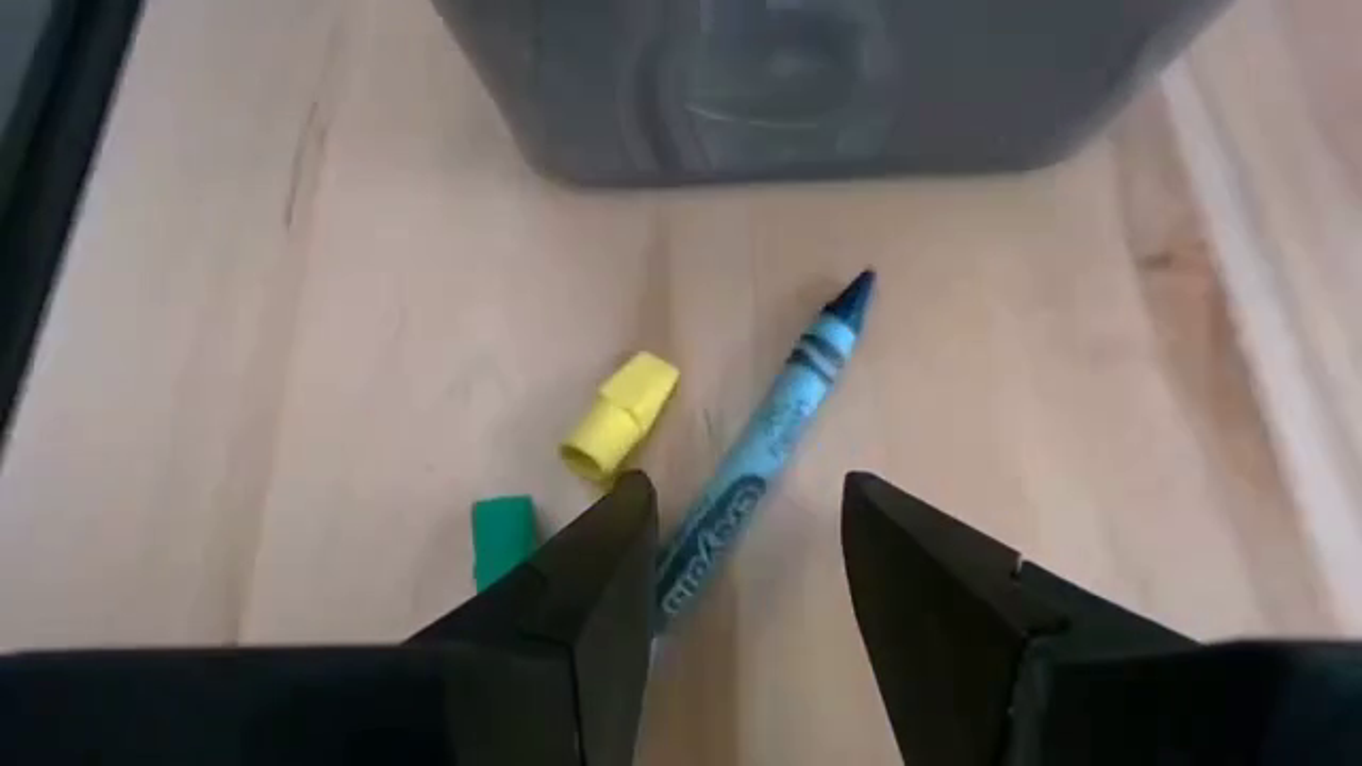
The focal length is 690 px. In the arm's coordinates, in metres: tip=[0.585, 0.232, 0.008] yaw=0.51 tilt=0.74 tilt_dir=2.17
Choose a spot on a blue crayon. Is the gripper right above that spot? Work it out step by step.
Blue crayon: pixel (769, 445)
Going straight down, the gripper lands at: (761, 503)
Gap right in the image ≈ 0.002 m
Gap up in the image ≈ 0.009 m
Image right, in the arm's axes = (cos(yaw), sin(yaw)) = (cos(0.51), sin(0.51)) = (0.873, 0.488)
Image up, in the arm's axes = (-sin(yaw), cos(yaw)) = (-0.488, 0.873)
Move = gap right · image right + gap up · image up = 0.002 · (0.873, 0.488) + 0.009 · (-0.488, 0.873) = (-0.003, 0.009) m
Goal = tip + move = (0.585, 0.232) + (-0.003, 0.009) = (0.582, 0.241) m
Distance to move = √((-0.003)² + 0.009²) = 0.009 m
Lined up (within 0.02 m)? 0.009 < 0.02, so yes
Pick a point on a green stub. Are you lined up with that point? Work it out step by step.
Green stub: pixel (505, 539)
Going straight down, the gripper lands at: (761, 503)
Gap right in the image ≈ -0.041 m
Gap up in the image ≈ -0.006 m
Image right, in the arm's axes = (cos(yaw), sin(yaw)) = (cos(0.51), sin(0.51)) = (0.873, 0.488)
Image up, in the arm's axes = (-sin(yaw), cos(yaw)) = (-0.488, 0.873)
Move = gap right · image right + gap up · image up = -0.041 · (0.873, 0.488) + (-0.006) · (-0.488, 0.873) = (-0.033, -0.025) m
Goal = tip + move = (0.585, 0.232) + (-0.033, -0.025) = (0.552, 0.207) m
Distance to move = √((-0.033)² + (-0.025)²) = 0.041 m
Lined up (within 0.02 m)? 0.041 ≥ 0.02, so no
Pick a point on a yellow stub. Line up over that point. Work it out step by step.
Yellow stub: pixel (620, 411)
Going straight down, the gripper lands at: (761, 503)
Gap right in the image ≈ -0.023 m
Gap up in the image ≈ 0.015 m
Image right, in the arm's axes = (cos(yaw), sin(yaw)) = (cos(0.51), sin(0.51)) = (0.873, 0.488)
Image up, in the arm's axes = (-sin(yaw), cos(yaw)) = (-0.488, 0.873)
Move = gap right · image right + gap up · image up = -0.023 · (0.873, 0.488) + 0.015 · (-0.488, 0.873) = (-0.027, 0.002) m
Goal = tip + move = (0.585, 0.232) + (-0.027, 0.002) = (0.558, 0.234) m
Distance to move = √((-0.027)² + 0.002²) = 0.027 m
Lined up before the move (within 0.02 m)? 0.027 ≥ 0.02, so no
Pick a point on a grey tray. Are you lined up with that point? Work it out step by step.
Grey tray: pixel (828, 86)
Going straight down, the gripper lands at: (761, 503)
Gap right in the image ≈ 0.013 m
Gap up in the image ≈ 0.063 m
Image right, in the arm's axes = (cos(yaw), sin(yaw)) = (cos(0.51), sin(0.51)) = (0.873, 0.488)
Image up, in the arm's axes = (-sin(yaw), cos(yaw)) = (-0.488, 0.873)
Move = gap right · image right + gap up · image up = 0.013 · (0.873, 0.488) + 0.063 · (-0.488, 0.873) = (-0.019, 0.061) m
Goal = tip + move = (0.585, 0.232) + (-0.019, 0.061) = (0.566, 0.293) m
Distance to move = √((-0.019)² + 0.061²) = 0.064 m
Lined up (within 0.02 m)? 0.064 ≥ 0.02, so no
